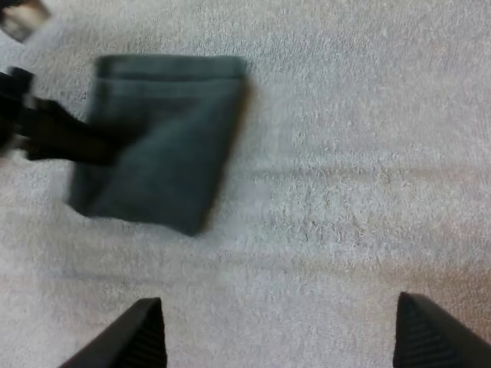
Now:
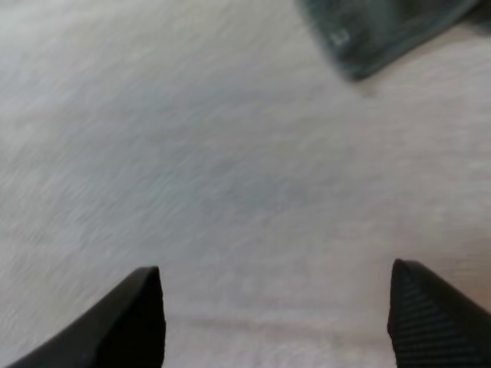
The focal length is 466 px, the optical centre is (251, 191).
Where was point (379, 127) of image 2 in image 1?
out of view
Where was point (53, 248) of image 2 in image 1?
hidden
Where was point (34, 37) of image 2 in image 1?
out of view
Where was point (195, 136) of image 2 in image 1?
out of view
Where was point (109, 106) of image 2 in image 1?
out of view
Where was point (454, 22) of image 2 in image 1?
out of view
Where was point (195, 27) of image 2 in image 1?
out of view
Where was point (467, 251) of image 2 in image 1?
out of view
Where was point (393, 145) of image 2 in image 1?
out of view
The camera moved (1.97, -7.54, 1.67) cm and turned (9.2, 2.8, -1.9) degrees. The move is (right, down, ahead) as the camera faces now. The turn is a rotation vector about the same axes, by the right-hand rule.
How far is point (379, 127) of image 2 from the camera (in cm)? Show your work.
In image 1: out of view, so can't triangulate
Depth ≈ 39.9 cm
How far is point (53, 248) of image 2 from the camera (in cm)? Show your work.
In image 1: hidden, so can't triangulate
Depth ≈ 49.0 cm
